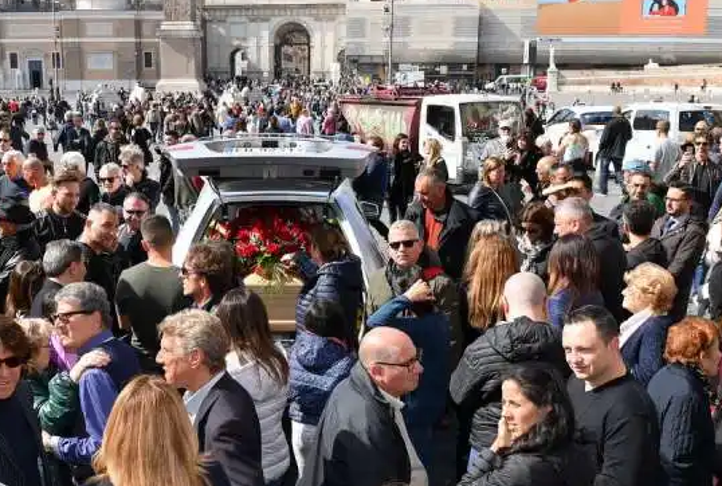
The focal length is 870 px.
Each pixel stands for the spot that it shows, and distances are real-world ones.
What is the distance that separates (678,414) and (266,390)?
172 cm

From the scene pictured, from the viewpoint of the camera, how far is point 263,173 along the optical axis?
5.59 meters

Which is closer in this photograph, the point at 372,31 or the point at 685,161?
the point at 685,161

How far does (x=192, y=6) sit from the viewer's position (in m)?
65.6

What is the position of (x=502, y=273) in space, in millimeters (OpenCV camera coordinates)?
(801, 173, 4999)

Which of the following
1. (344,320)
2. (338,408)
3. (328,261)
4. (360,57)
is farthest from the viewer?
(360,57)

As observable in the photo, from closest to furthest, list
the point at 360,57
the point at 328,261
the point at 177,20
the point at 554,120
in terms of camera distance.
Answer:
the point at 328,261 < the point at 554,120 < the point at 177,20 < the point at 360,57

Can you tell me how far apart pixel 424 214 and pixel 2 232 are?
3365mm

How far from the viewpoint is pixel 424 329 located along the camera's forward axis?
15.6 feet

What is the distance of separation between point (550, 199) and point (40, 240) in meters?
4.21

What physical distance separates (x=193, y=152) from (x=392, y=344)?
114 inches

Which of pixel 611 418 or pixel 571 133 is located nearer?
pixel 611 418

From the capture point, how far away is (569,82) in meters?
59.2

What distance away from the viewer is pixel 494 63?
80862 millimetres

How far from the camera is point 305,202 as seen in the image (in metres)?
5.47

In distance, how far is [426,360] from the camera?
481 centimetres

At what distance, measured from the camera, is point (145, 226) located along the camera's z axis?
5.06m

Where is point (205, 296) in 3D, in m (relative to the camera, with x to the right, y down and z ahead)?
(-0.82, 0.28, 4.54)

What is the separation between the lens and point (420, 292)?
15.1 ft

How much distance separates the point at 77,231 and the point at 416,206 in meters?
2.78

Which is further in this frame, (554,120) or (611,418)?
(554,120)

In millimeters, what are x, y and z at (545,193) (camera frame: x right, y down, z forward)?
(1569, -415, 7572)

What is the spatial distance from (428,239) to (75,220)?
2869 millimetres
